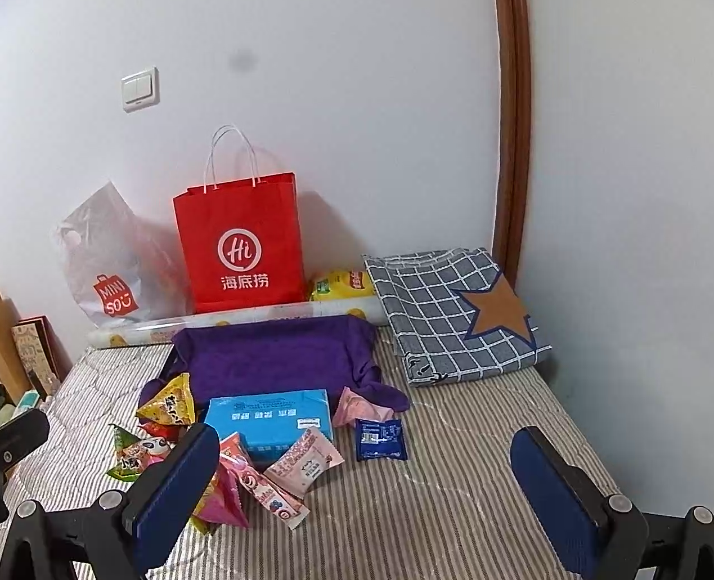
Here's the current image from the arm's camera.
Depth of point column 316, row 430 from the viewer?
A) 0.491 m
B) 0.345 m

B

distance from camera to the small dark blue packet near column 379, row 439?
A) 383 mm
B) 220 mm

A

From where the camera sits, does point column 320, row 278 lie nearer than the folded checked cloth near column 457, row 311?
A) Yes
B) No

B

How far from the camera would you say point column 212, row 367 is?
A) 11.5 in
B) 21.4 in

B

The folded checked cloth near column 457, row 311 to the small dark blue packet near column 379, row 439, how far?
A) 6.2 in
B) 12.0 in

B

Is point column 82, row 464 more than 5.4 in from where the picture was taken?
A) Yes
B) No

A

